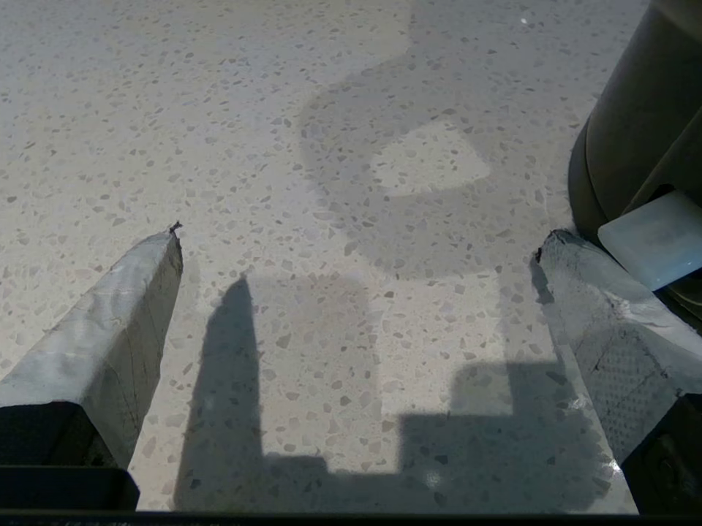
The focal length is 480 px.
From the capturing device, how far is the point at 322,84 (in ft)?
0.682

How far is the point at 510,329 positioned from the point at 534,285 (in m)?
0.018

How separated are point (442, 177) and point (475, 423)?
8.8 cm

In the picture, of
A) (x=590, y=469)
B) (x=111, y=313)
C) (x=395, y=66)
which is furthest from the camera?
(x=395, y=66)

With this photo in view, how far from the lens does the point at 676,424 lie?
0.081 m

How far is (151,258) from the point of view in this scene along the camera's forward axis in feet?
0.368

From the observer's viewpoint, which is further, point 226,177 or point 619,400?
point 226,177

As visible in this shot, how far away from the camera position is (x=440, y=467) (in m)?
0.126

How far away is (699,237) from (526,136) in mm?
91

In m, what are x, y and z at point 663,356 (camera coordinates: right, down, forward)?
(0.055, 0.017, 0.087)

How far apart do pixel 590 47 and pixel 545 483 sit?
0.178m

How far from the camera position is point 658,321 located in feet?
0.313

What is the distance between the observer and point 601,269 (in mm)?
112

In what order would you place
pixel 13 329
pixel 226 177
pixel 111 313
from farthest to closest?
pixel 226 177
pixel 13 329
pixel 111 313

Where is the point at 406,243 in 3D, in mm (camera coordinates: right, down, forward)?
(19, -7, 162)

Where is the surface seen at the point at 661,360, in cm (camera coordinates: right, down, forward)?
(5.4, 1.7, 8.6)

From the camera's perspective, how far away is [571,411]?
0.132 metres

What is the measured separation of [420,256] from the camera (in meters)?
0.159

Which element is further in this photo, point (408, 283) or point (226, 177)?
point (226, 177)

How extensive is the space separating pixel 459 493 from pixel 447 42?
0.609 ft

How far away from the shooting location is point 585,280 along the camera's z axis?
111 millimetres

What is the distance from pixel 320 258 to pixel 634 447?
101 millimetres

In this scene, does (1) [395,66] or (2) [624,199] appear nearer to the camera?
(2) [624,199]
